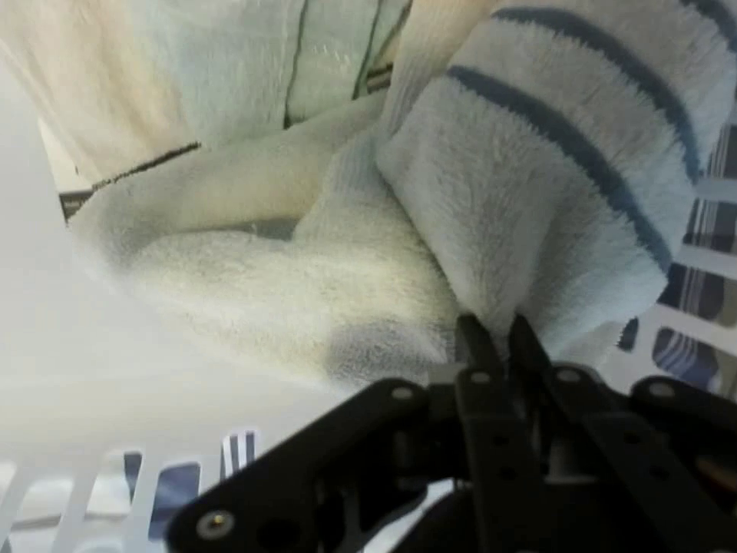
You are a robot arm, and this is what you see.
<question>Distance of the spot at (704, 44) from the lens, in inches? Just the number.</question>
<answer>6.2</answer>
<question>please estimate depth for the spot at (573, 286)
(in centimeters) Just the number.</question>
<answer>15.5</answer>
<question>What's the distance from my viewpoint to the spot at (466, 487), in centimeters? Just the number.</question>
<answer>9.6</answer>
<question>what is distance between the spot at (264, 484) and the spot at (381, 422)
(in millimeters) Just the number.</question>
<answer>26</answer>
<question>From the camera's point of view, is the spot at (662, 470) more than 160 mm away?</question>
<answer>No</answer>
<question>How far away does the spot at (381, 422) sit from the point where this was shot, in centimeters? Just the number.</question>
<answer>10.9</answer>
